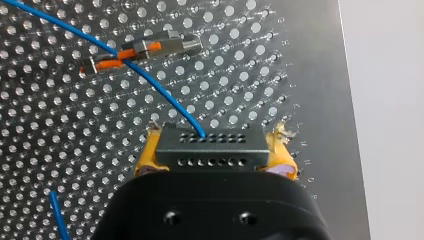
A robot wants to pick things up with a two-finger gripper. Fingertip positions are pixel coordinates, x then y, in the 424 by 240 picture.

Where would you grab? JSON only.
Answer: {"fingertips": [[128, 93], [155, 8]]}

